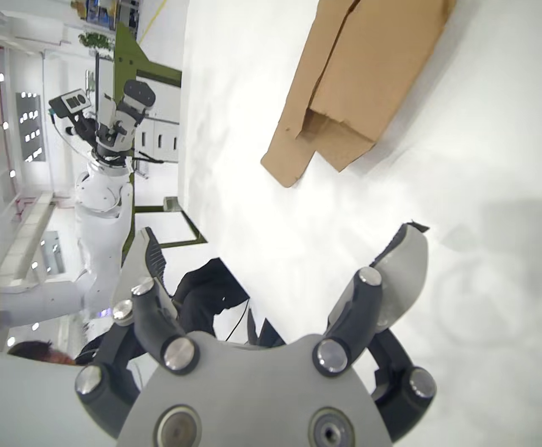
Tell me how far into the scene the surface at (354, 239) sits, measured from the camera.
Answer:
0.215 m
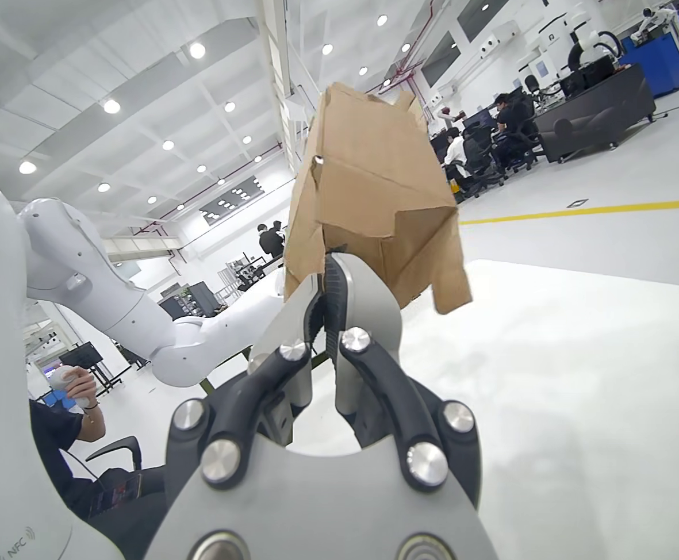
Tell me how far into the scene the surface at (204, 202) sits, measured from the camera.
Answer:
6.277 m
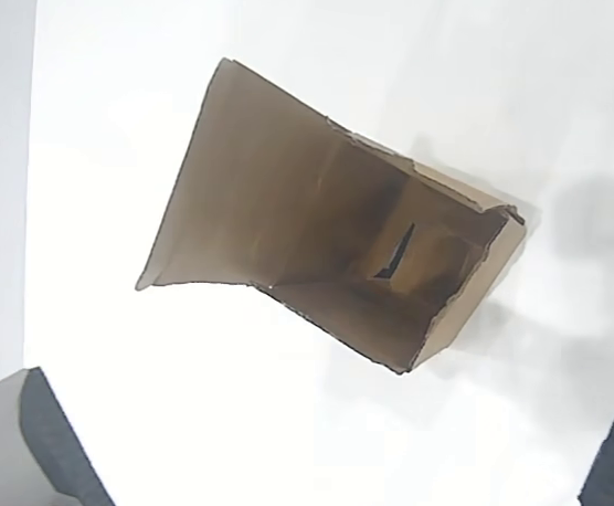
Tell me how far into the scene the surface at (507, 127) sits, measured from the camera.
Answer:
0.297 m
